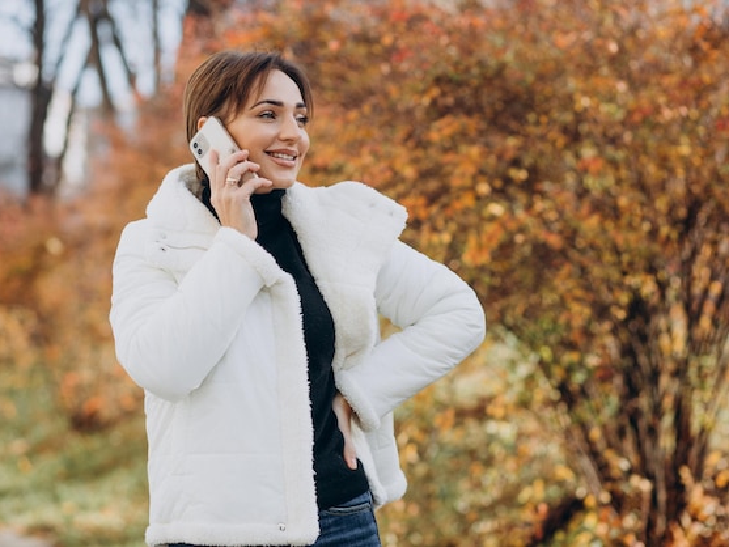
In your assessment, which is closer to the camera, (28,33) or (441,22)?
(441,22)

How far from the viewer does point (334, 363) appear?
2355mm

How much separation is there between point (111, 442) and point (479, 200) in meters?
6.15

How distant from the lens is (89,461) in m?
9.00

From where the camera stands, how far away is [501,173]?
4.25 metres

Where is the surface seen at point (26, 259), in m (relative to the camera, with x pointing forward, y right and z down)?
(11.89, -3.99, -0.16)

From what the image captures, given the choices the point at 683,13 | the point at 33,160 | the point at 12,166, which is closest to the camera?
the point at 683,13

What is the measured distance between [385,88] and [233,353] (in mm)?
2632

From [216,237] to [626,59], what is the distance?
2.57m

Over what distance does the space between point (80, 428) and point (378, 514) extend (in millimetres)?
5254

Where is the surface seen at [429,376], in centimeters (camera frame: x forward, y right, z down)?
(240, 16, 25)

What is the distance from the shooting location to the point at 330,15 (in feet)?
16.4

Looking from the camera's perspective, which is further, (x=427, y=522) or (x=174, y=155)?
(x=174, y=155)

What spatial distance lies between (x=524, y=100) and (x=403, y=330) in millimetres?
2038

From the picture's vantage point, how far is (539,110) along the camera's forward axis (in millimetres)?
4216

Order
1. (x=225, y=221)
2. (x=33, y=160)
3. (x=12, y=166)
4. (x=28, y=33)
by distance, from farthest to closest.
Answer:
(x=12, y=166) > (x=33, y=160) > (x=28, y=33) > (x=225, y=221)

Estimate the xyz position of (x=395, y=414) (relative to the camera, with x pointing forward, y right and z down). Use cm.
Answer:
(703, 22, 98)

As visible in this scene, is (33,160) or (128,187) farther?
(33,160)

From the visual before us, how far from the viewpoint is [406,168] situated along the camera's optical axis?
4.17 metres

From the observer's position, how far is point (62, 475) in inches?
346

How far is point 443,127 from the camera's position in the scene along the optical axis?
411 cm

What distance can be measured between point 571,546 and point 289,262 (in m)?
3.24

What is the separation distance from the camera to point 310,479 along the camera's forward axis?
2090 mm
